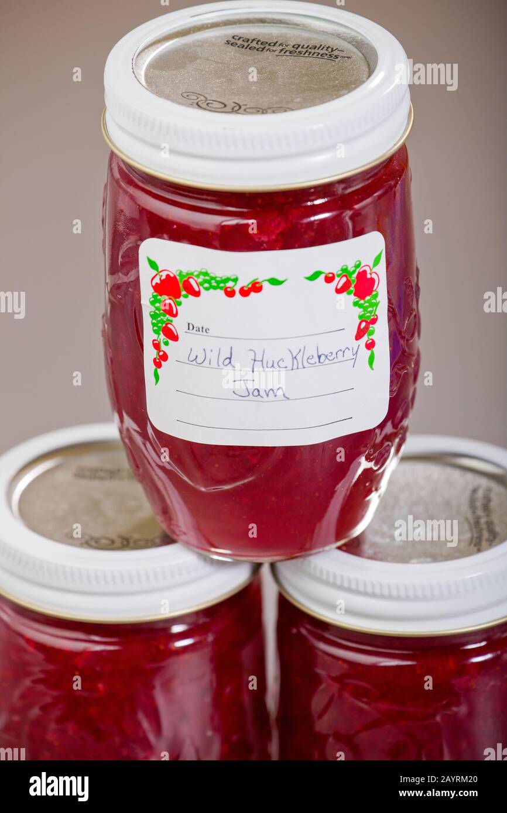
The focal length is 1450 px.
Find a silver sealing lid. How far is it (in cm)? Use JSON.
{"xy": [256, 62], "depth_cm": 34.8}
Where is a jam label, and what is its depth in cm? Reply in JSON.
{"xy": [266, 341], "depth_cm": 32.2}
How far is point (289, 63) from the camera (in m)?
0.346
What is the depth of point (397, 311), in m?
0.345
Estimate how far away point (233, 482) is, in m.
0.346
